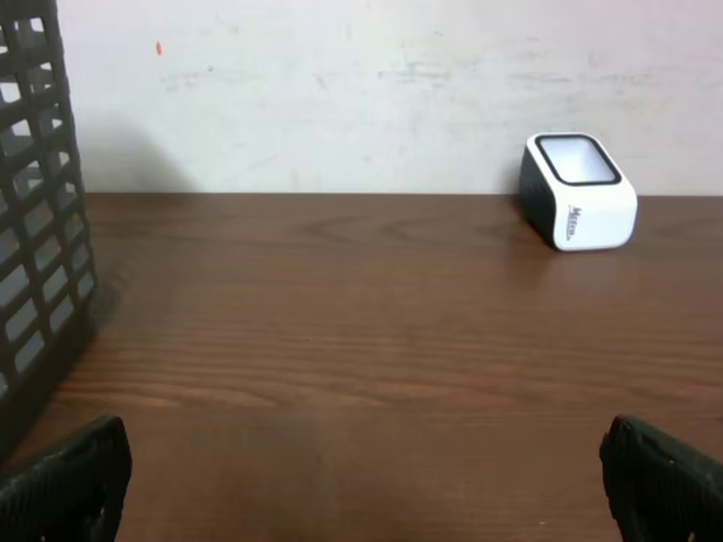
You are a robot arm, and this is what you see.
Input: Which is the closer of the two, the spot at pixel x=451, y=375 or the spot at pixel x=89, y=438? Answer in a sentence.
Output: The spot at pixel x=89, y=438 is nearer.
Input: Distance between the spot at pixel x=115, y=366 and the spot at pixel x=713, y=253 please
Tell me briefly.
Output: Straight line: 22.3 inches.
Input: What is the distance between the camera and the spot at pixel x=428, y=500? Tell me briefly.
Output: Somewhere near 10.3 inches.
